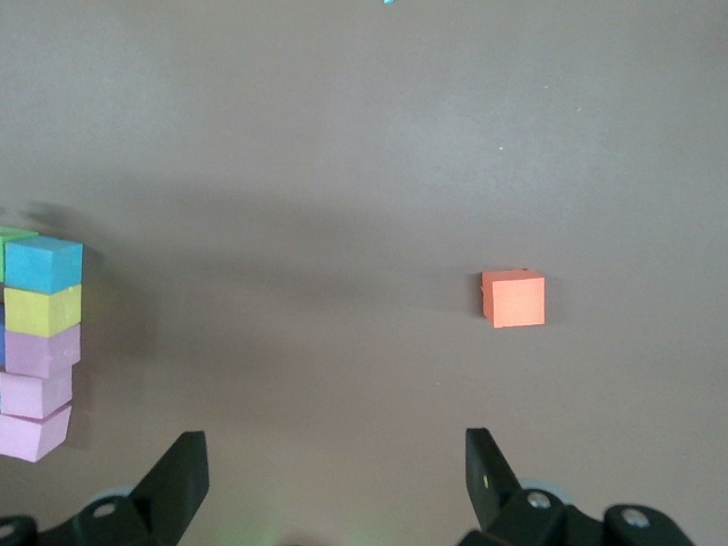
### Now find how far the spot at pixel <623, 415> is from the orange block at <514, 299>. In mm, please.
approximately 264 millimeters

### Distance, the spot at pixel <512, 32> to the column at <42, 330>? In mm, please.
approximately 693 millimeters

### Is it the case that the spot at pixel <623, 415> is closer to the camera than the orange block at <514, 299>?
no

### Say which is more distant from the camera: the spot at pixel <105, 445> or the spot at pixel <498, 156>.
the spot at pixel <105, 445>

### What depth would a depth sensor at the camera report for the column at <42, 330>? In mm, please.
approximately 565 millimeters

